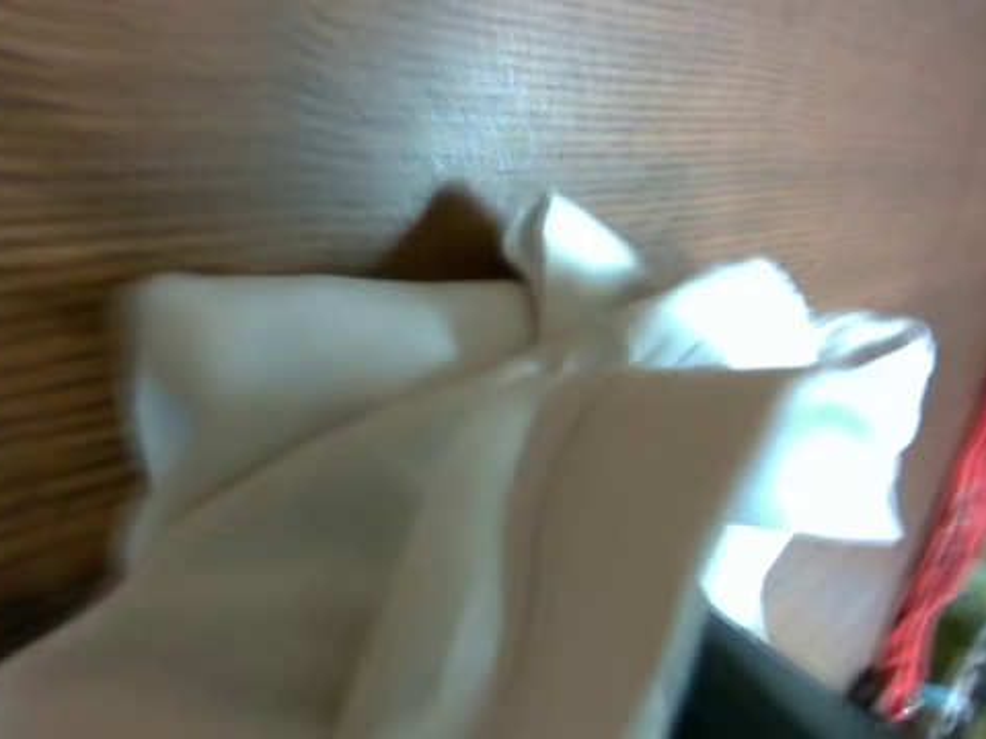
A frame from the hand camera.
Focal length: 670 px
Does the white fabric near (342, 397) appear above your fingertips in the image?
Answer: yes
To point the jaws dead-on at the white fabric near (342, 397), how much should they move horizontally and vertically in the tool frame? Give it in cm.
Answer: 1.1 cm to the left; 3.0 cm up
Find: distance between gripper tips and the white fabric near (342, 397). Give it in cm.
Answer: ~3.3 cm
